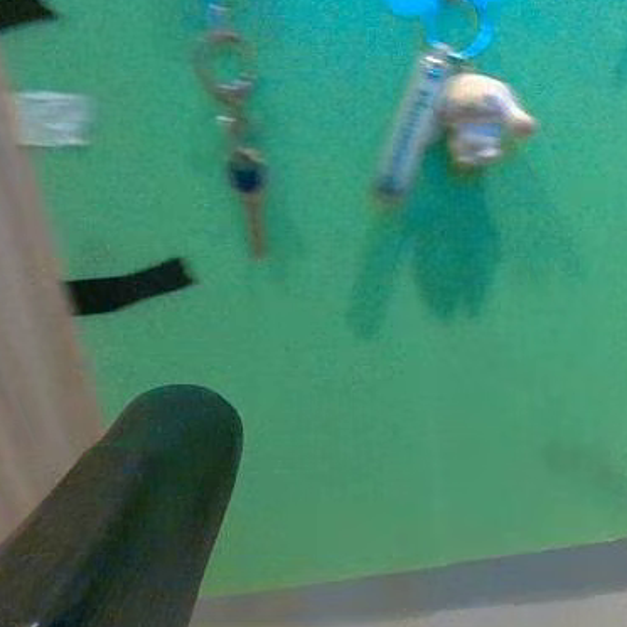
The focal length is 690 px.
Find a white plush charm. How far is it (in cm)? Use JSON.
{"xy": [484, 113], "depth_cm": 27.4}
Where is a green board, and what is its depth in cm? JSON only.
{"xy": [457, 373], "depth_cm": 31.8}
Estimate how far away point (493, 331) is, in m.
0.314
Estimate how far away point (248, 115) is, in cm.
26.9
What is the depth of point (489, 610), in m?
0.381
